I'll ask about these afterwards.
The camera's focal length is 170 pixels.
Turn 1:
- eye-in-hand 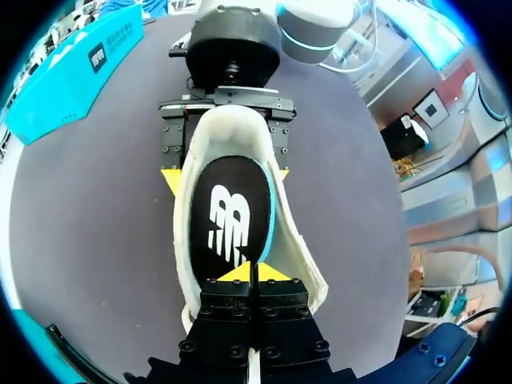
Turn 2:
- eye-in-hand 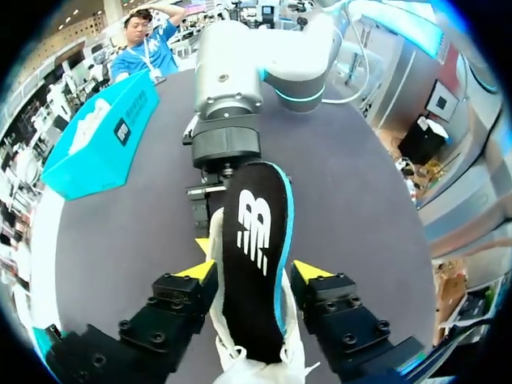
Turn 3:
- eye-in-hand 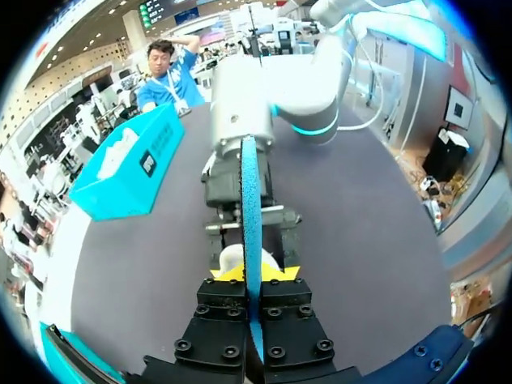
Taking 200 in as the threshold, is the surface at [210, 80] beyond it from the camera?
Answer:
no
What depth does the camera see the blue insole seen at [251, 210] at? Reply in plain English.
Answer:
2.9 in or so.
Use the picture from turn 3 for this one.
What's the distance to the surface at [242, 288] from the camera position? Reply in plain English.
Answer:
It's 3.1 in away.
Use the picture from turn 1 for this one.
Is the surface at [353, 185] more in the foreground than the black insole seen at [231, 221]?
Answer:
no
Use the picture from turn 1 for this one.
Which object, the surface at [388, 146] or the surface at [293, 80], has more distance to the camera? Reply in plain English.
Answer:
The surface at [388, 146] sits farther back.
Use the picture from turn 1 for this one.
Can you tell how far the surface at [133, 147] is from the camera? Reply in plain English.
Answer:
Roughly 7.1 in from the viewpoint.
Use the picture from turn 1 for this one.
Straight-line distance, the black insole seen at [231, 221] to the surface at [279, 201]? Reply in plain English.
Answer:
I'd say 1.3 in.
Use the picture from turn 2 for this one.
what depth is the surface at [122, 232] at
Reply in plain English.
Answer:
I'd estimate 9.8 in.
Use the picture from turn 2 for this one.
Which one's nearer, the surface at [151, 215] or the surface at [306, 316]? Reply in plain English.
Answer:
Pretty sure it's the surface at [306, 316].
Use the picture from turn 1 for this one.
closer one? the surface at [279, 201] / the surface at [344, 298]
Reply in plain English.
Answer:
That's the surface at [279, 201].
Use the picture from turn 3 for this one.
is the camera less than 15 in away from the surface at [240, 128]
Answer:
yes
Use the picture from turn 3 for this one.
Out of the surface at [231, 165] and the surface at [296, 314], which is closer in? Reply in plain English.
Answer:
Closer: the surface at [296, 314]
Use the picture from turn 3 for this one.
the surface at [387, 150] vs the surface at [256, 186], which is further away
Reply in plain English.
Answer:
The surface at [387, 150] is further.
